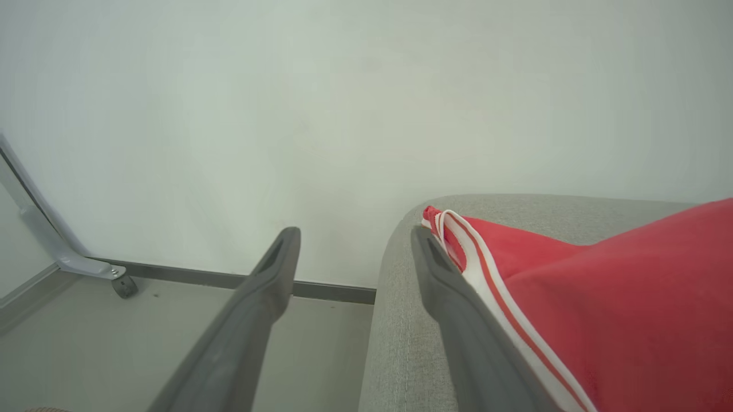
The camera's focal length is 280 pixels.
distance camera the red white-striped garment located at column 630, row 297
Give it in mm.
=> I'd estimate 107 millimeters.
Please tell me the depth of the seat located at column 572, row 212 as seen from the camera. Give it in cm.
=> About 32.5 centimeters from the camera.
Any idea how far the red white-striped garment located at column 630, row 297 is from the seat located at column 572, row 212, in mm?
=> Looks like 262 millimeters.
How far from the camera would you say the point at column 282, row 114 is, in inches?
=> Its depth is about 17.6 inches.
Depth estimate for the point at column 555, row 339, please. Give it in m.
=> Estimated at 0.134 meters.
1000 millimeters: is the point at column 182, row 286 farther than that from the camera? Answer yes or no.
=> No.
